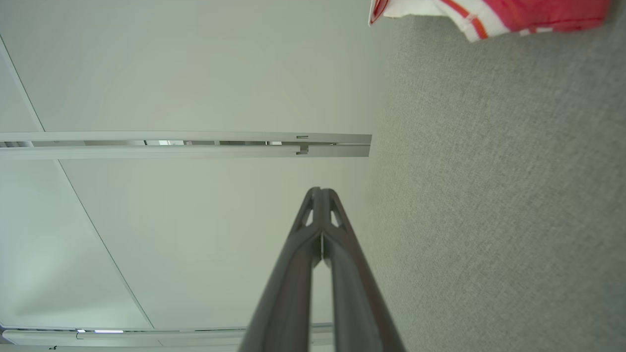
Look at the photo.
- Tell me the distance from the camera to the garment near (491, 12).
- approx. 105 millimetres
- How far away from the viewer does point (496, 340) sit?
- approx. 155 millimetres
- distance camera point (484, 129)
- approx. 162 millimetres
